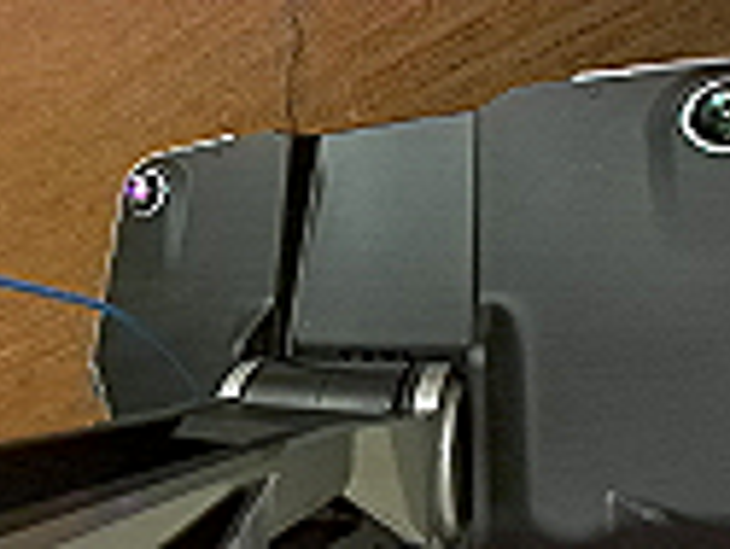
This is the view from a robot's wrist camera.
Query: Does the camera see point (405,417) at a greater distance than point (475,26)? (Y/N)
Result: N
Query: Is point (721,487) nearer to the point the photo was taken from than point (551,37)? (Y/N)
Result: Y
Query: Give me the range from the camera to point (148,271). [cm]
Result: I'd estimate 57.8 centimetres.
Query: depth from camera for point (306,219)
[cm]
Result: About 55.7 centimetres from the camera.
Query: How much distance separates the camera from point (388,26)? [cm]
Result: Around 70.6 centimetres.
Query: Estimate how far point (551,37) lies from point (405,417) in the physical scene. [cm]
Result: approx 49.9 centimetres
